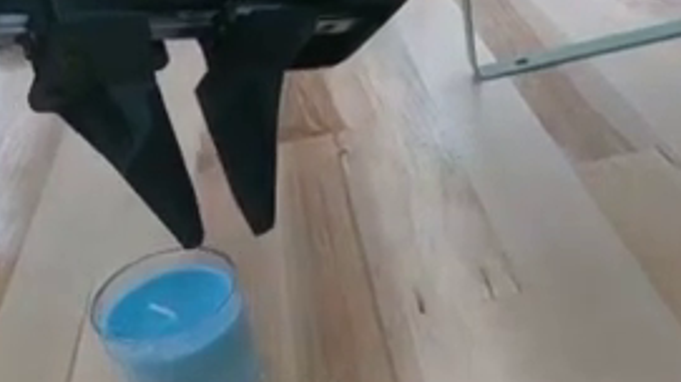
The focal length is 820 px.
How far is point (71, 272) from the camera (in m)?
0.382
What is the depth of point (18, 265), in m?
0.397
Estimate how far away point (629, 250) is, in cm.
31.5
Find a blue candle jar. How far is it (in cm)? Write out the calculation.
Position in the image: (172, 320)
Opposite edges: (114, 360), (246, 318)
Span in pixels = √((246 − 114)² + (360 − 318)²) = 139 px
True span ≈ 4.5 cm
Distance from the camera = focal length × true span ÷ span in pixels = 820 × 4.5 ÷ 139 = 26.5 cm
